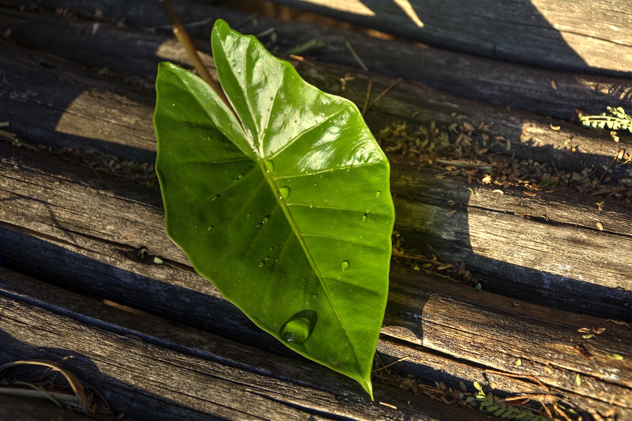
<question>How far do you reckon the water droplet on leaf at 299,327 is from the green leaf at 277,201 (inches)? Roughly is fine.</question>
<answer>2 inches.</answer>
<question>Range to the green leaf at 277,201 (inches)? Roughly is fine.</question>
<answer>10 inches.</answer>
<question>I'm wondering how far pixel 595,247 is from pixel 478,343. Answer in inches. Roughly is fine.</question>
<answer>3 inches.</answer>
